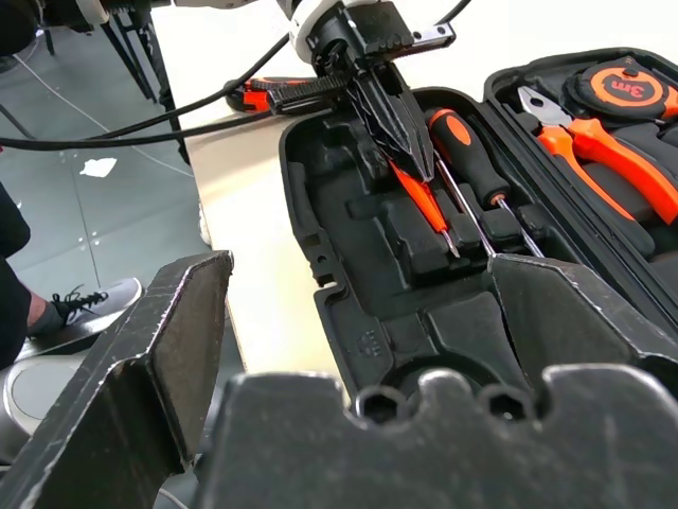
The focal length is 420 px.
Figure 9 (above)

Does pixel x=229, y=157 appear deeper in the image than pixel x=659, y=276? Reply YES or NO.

YES

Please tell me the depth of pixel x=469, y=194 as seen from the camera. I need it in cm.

The distance from the camera to pixel x=469, y=194 comes out to 24.6 centimeters.

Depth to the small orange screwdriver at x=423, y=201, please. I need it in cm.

In this image, the depth of the small orange screwdriver at x=423, y=201 is roughly 23.9 centimeters.

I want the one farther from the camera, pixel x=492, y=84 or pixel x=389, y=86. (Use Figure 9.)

In terms of distance to the camera, between pixel x=492, y=84 and pixel x=389, y=86 the larger belongs to pixel x=492, y=84.

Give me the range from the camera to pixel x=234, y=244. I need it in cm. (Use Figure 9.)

Pixel x=234, y=244 is at a depth of 25.4 centimeters.

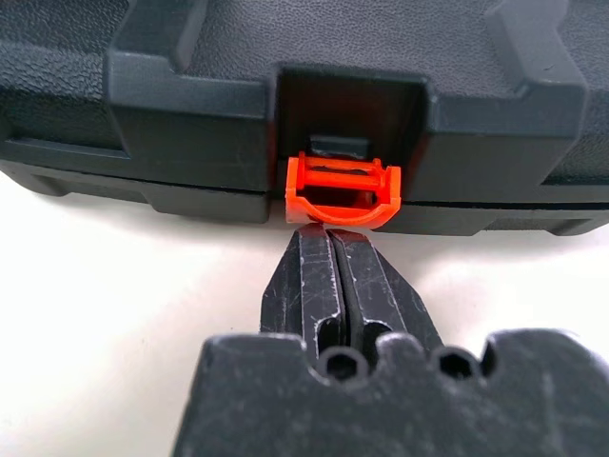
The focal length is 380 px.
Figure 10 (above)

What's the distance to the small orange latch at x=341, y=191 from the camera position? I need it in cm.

The camera is separated from the small orange latch at x=341, y=191 by 9.6 centimeters.

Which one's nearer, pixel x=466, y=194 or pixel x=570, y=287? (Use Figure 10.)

Between pixel x=570, y=287 and pixel x=466, y=194, the nearer to the camera turns out to be pixel x=466, y=194.

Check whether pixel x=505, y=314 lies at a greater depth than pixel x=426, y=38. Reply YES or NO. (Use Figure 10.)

YES

